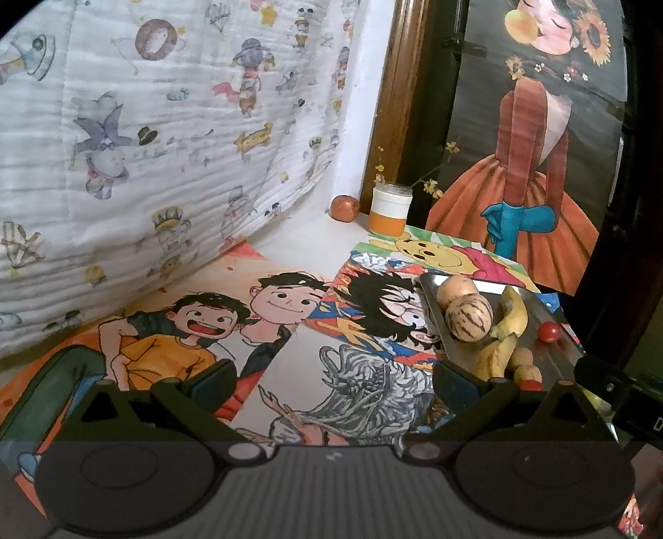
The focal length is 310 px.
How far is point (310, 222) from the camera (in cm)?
61.2
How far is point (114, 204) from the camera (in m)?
0.169
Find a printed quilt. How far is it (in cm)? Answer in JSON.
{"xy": [145, 145], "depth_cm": 17.6}
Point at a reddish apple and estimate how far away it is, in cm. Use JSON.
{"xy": [345, 208], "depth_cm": 65.2}
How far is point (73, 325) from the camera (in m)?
0.167
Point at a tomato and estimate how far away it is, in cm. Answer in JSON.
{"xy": [548, 332], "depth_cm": 31.4}
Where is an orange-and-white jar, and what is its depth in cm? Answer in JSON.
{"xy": [390, 210], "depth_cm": 59.6}
